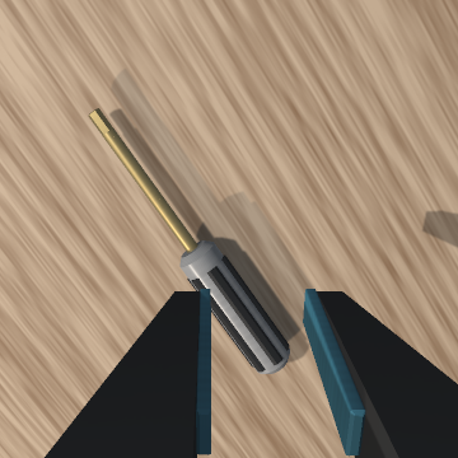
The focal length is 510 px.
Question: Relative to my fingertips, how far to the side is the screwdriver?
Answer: I'd say 1.0 centimetres left.

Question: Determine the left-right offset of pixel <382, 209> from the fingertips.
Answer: Best guess: 6.5 centimetres right.

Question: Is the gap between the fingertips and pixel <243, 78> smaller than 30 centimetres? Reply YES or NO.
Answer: YES

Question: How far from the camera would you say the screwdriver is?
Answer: Looks like 21.1 centimetres.

